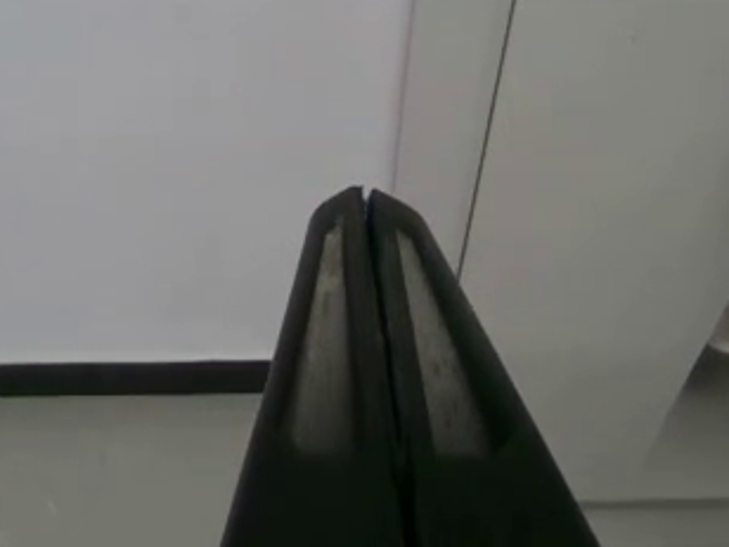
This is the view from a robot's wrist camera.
more distant of pixel (436, 150) / pixel (138, 53)	pixel (138, 53)
pixel (306, 150)-to-pixel (48, 396) depth gap	213 mm
pixel (656, 237)/pixel (62, 133) closer to camera	pixel (656, 237)
depth at pixel (649, 157)	484 mm
direct distance pixel (62, 133)–pixel (656, 237)	515 mm
pixel (649, 157) distance from pixel (48, 396)	773 mm
